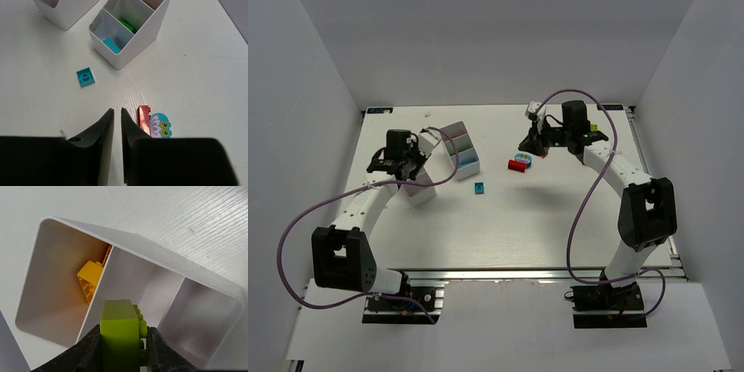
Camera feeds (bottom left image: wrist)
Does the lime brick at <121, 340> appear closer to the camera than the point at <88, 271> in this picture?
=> Yes.
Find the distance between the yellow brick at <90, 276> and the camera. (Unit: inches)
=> The yellow brick at <90, 276> lies at roughly 9.0 in from the camera.
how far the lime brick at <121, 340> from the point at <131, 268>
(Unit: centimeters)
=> distance from the lime brick at <121, 340> to the point at <131, 268> is roughly 10.4 cm
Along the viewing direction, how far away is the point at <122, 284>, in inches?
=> The distance from the camera to the point at <122, 284> is 8.7 in.
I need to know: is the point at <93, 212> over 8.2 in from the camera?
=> Yes.
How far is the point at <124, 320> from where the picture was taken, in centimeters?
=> The range from the camera to the point at <124, 320> is 12.3 cm.
